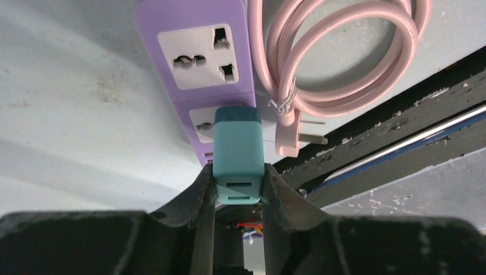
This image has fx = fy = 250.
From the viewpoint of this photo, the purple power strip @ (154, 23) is 10.6 cm away.
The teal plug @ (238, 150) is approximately 2.6 cm in width.
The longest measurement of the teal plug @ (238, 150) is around 5.6 cm.
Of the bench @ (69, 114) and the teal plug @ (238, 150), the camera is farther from the bench.
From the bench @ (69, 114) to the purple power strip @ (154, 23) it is 12.8 cm.
